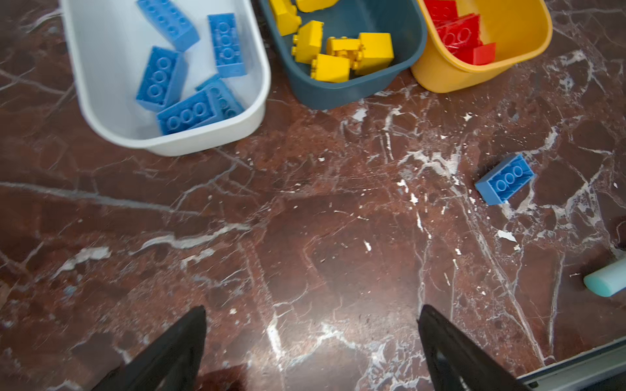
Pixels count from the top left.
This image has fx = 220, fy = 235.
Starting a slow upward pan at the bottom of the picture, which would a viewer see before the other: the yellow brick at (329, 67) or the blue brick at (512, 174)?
the blue brick
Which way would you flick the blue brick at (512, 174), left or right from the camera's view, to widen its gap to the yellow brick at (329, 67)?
right
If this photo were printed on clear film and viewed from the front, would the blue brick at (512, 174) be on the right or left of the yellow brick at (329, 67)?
right
